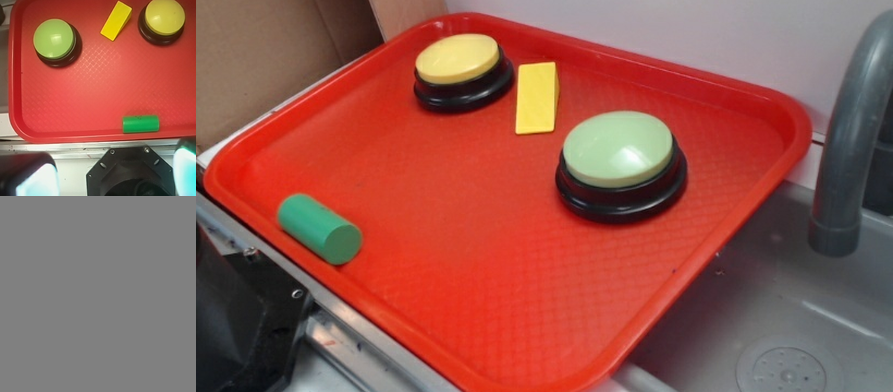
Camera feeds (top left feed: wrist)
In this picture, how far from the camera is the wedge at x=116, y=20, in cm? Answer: 27.9
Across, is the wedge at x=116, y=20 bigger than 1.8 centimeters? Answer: Yes.
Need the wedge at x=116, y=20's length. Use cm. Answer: 6.7
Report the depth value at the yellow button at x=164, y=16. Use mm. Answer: 256
